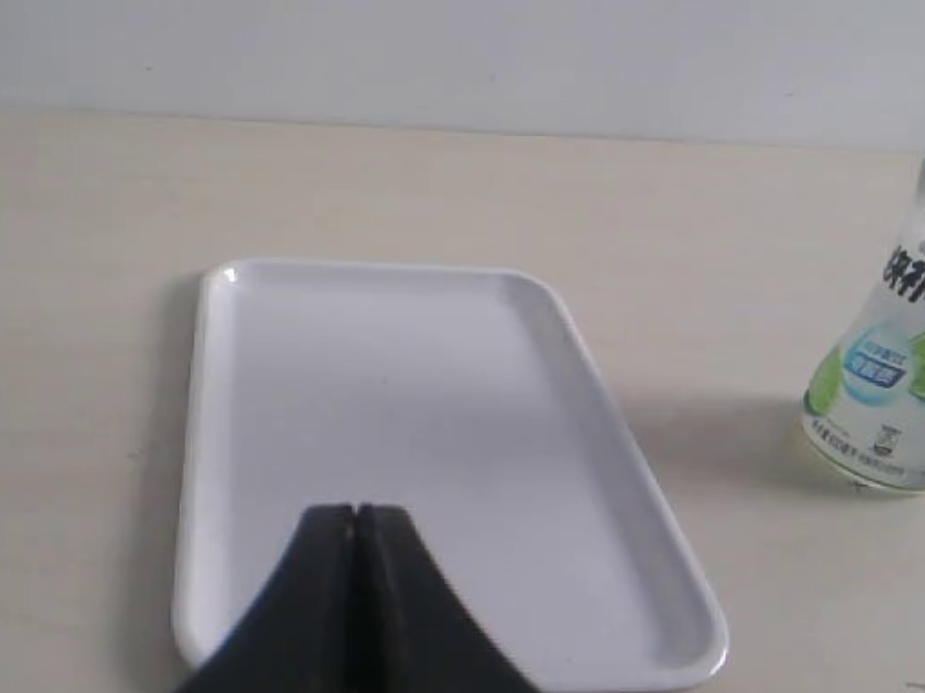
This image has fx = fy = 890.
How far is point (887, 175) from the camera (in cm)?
72.7
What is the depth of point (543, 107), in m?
0.702
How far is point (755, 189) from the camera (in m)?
0.675
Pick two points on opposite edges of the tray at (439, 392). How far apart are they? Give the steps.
Physical size ~ 19.8 cm
Opposite edges: (187, 453), (658, 493)
Size in pixels = sqrt((658 - 187)**2 + (493 - 453)**2) = 473 px
